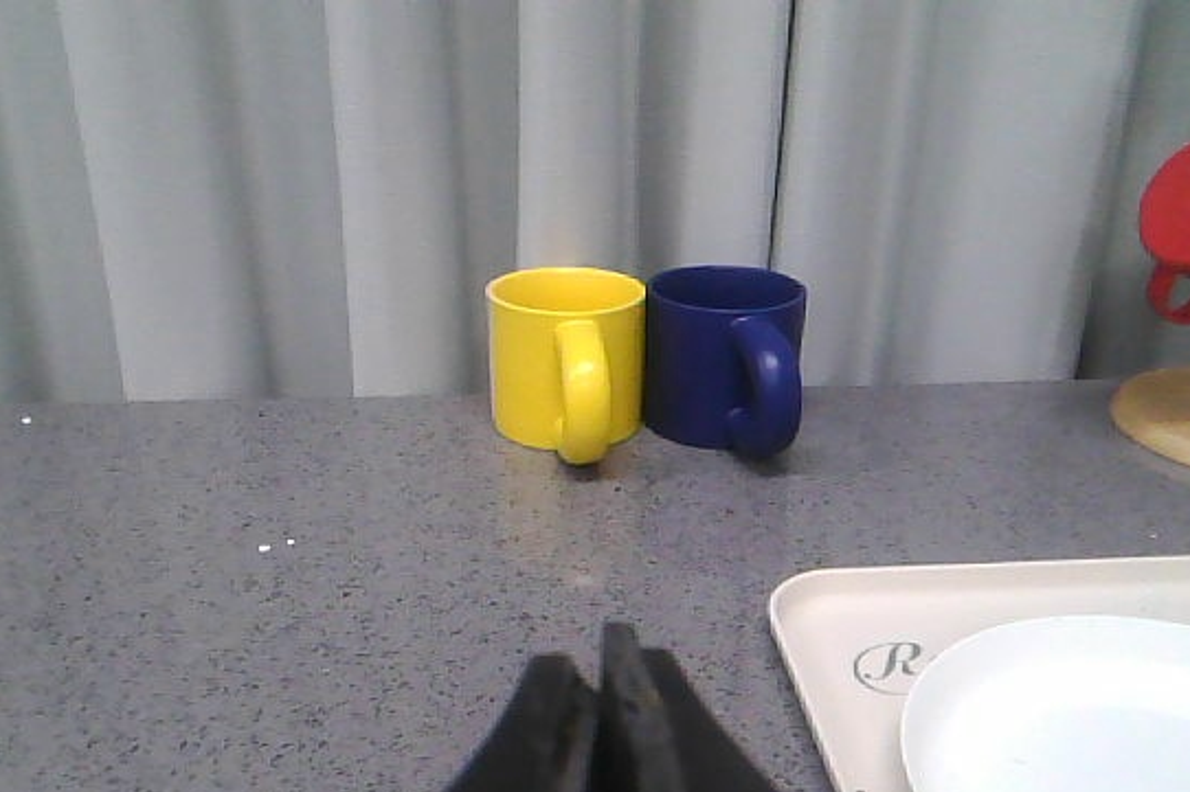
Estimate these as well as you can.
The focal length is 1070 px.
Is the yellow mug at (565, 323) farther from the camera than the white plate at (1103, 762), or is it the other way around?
It's the yellow mug.

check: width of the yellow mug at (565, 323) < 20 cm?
yes

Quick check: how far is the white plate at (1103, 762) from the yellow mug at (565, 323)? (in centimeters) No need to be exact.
32 cm or so.

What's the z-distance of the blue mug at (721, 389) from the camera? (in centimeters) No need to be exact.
59 cm, roughly.

